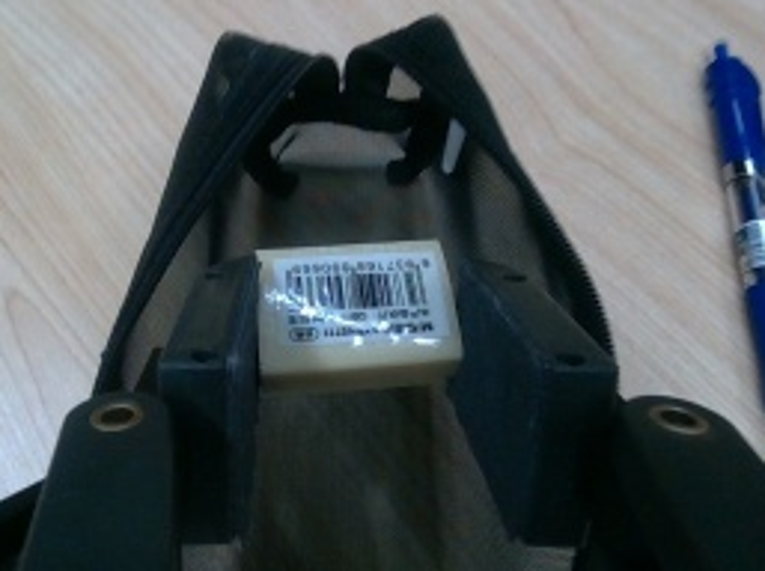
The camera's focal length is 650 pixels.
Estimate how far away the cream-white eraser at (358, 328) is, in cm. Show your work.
Actual size ≈ 2.0 cm
Edges: (353, 244), (362, 387)
Size in pixels = √((362 − 353)² + (387 − 244)²) = 143 px
Distance = focal length × actual size / size in pixels = 650 × 2.0 / 143 = 9.1 cm
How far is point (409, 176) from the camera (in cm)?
21.4
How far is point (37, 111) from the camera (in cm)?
23.5
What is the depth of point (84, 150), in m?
0.227
